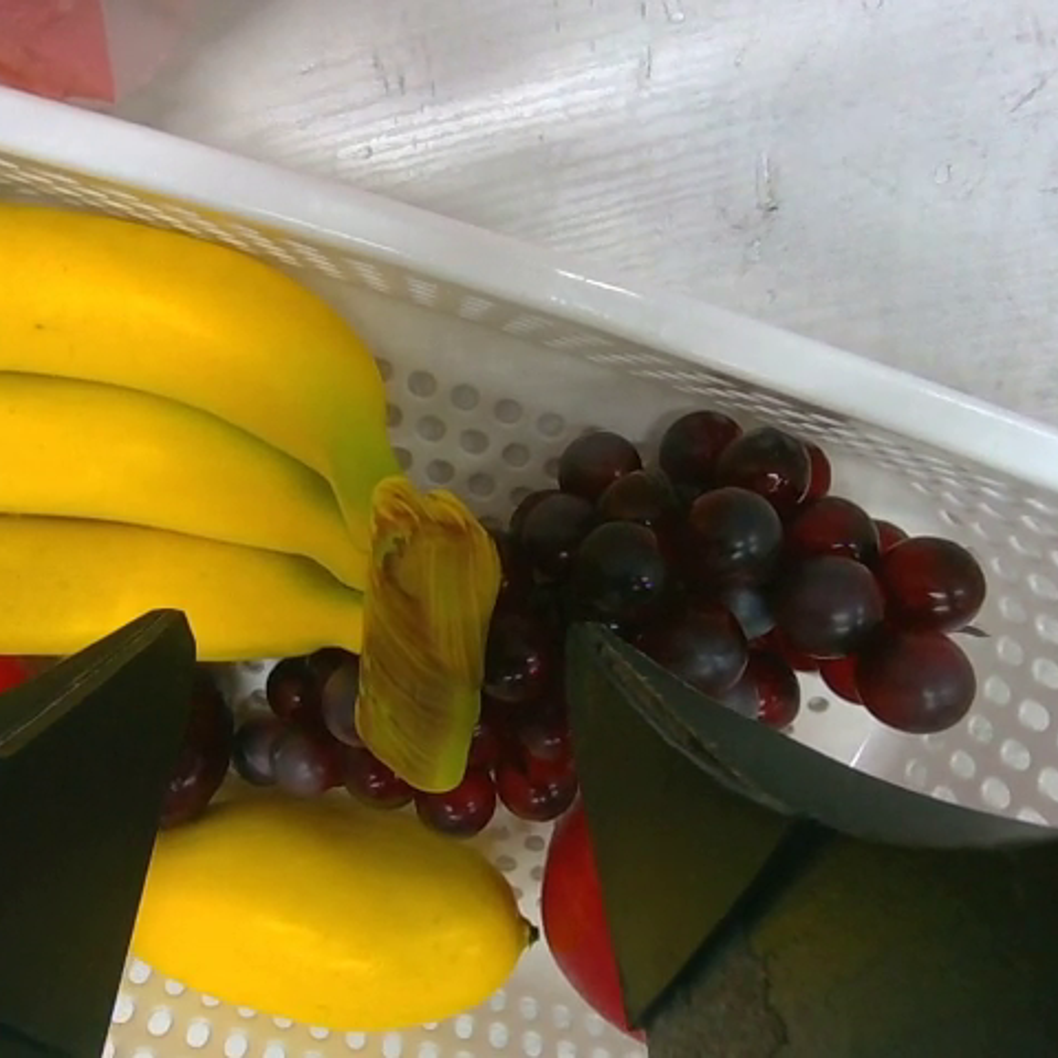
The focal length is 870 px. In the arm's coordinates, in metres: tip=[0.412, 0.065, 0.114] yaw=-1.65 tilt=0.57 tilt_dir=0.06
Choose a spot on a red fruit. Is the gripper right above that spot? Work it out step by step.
Red fruit: pixel (571, 893)
Spot straight below the gripper: (381, 616)
Offset right in the image ≈ 0.043 m
Offset up in the image ≈ -0.090 m
Image right, in the arm's axes = (cos(yaw), sin(yaw)) = (cos(-1.65), sin(-1.65)) = (-0.079, -0.997)
Image up, in the arm's axes = (-sin(yaw), cos(yaw)) = (0.997, -0.079)
Move = offset right × image right + offset up × image up = 0.043 × (-0.079, -0.997) + (-0.090) × (0.997, -0.079) = (-0.093, -0.036) m
New position = tip + move = (0.412, 0.065) + (-0.093, -0.036) = (0.319, 0.029) m
Length of the move = √((-0.093)² + (-0.036)²) = 0.100 m
Lined up (within 0.02 m)? 0.100 ≥ 0.02, so no
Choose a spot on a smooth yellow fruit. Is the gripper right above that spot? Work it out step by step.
Smooth yellow fruit: pixel (327, 913)
Spot straight below the gripper: (381, 616)
Offset right in the image ≈ -0.020 m
Offset up in the image ≈ -0.101 m
Image right, in the arm's axes = (cos(yaw), sin(yaw)) = (cos(-1.65), sin(-1.65)) = (-0.079, -0.997)
Image up, in the arm's axes = (-sin(yaw), cos(yaw)) = (0.997, -0.079)
Move = offset right × image right + offset up × image up = -0.020 × (-0.079, -0.997) + (-0.101) × (0.997, -0.079) = (-0.099, 0.028) m
New position = tip + move = (0.412, 0.065) + (-0.099, 0.028) = (0.313, 0.093) m
Length of the move = √((-0.099)² + 0.028²) = 0.103 m
Lined up (within 0.02 m)? 0.103 ≥ 0.02, so no
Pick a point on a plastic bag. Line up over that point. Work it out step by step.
Plastic bag: pixel (62, 49)
Spot straight below the gripper: (381, 616)
Offset right in the image ≈ -0.059 m
Offset up in the image ≈ 0.098 m
Image right, in the arm's axes = (cos(yaw), sin(yaw)) = (cos(-1.65), sin(-1.65)) = (-0.079, -0.997)
Image up, in the arm's axes = (-sin(yaw), cos(yaw)) = (0.997, -0.079)
Move = offset right × image right + offset up × image up = -0.059 × (-0.079, -0.997) + 0.098 × (0.997, -0.079) = (0.102, 0.051) m
New position = tip + move = (0.412, 0.065) + (0.102, 0.051) = (0.514, 0.116) m
Length of the move = √(0.102² + 0.051²) = 0.114 m
Lined up to begin with (within 0.02 m)? 0.114 ≥ 0.02, so no
